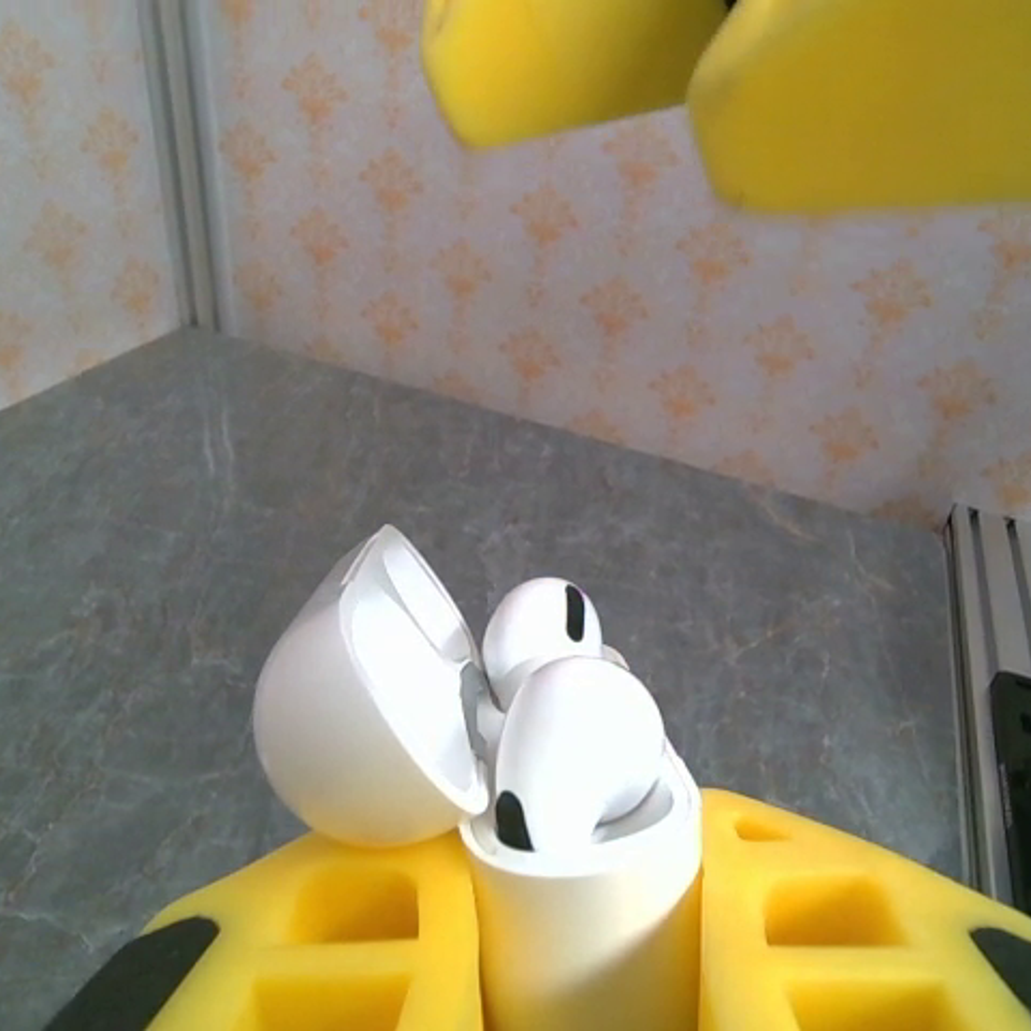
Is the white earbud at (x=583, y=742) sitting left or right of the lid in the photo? right
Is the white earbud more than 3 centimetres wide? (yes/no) no
